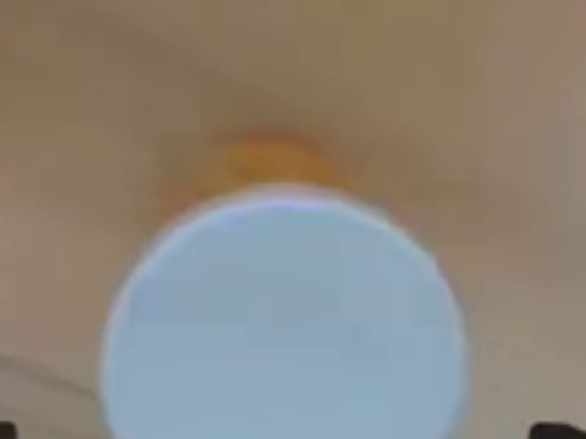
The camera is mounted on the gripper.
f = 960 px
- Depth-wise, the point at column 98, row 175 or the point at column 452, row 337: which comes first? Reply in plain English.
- The point at column 452, row 337, by the look of it.
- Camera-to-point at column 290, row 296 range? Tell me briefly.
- Roughly 0.117 metres.
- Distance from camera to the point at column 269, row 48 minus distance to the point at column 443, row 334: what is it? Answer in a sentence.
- My estimate is 0.056 metres.
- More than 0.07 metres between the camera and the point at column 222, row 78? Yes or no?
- yes
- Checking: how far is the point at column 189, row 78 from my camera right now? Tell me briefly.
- Somewhere near 0.176 metres.
